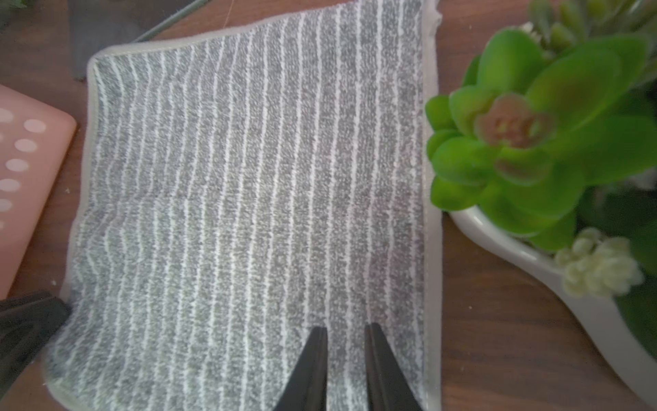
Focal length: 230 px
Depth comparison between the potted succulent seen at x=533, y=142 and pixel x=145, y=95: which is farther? Probably pixel x=145, y=95.
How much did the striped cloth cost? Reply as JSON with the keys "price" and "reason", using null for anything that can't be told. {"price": null, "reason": "The photo does not show what the cloth cost."}
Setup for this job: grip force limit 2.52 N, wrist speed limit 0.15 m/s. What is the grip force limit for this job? The grip force limit is 2.52 N.
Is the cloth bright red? No, the cloth is grey with white stripes.
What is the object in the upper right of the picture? It is an arrangement of green succulent-like plants in a white container.
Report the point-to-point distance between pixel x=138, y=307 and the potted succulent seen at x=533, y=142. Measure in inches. I get 8.8 in.
